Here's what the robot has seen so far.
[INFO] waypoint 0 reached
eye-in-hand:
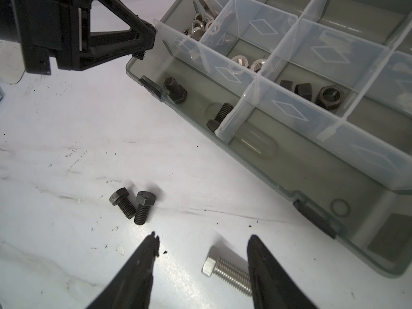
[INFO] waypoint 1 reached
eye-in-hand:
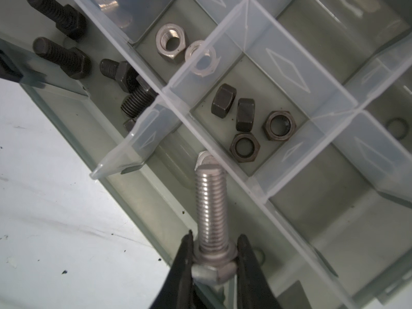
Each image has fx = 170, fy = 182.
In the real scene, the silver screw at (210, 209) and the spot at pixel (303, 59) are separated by 8.2cm, point to point.
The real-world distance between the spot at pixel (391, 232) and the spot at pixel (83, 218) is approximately 23.8cm.
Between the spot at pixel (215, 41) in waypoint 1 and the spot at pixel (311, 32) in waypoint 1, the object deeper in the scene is the spot at pixel (311, 32) in waypoint 1.
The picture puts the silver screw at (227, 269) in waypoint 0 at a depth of 16.6cm.
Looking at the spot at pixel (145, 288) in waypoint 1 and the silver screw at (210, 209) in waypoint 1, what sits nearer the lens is the silver screw at (210, 209) in waypoint 1.
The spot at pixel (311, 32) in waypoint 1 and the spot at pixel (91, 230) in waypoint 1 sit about 24.8cm from each other.
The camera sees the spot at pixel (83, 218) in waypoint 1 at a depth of 17.3cm.
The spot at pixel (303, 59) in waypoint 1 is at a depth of 8.1cm.
